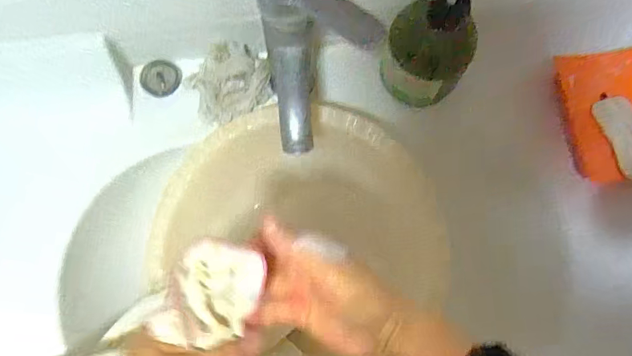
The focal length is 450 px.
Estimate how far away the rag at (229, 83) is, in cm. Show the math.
Edge pixels: (188, 85), (266, 58)
Actual size ≈ 8.7 cm
Size in pixels = sqrt((266 - 188)^2 + (85 - 58)^2) = 83 px
Distance = focal length * actual size / size in pixels = 450 * 8.7 / 83 = 47.2 cm
